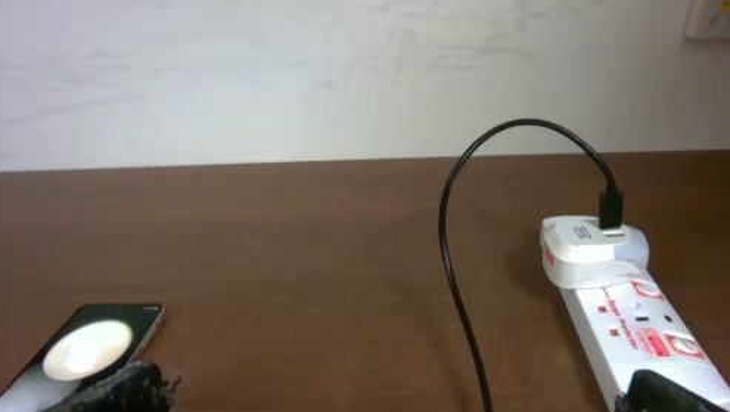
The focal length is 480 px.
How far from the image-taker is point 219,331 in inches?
14.36

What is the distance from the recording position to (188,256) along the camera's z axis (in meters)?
0.46

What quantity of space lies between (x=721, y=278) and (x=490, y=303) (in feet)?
0.64

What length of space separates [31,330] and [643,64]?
0.67m

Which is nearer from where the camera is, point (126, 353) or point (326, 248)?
point (126, 353)

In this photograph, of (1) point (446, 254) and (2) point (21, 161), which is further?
(2) point (21, 161)

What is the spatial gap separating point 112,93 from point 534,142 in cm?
53.6

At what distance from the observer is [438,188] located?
547mm

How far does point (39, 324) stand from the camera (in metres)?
0.39

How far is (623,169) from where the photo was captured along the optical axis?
557 millimetres

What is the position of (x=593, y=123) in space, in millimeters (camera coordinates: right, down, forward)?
(290, -105, 588)

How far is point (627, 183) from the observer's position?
52.5 cm

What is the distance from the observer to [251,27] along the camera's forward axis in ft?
1.87

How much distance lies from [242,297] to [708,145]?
23.56 inches

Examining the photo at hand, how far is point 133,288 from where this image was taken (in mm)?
422

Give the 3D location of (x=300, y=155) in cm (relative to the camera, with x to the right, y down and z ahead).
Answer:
(-8.4, -6.6, 64.0)

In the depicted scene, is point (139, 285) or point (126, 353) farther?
point (139, 285)
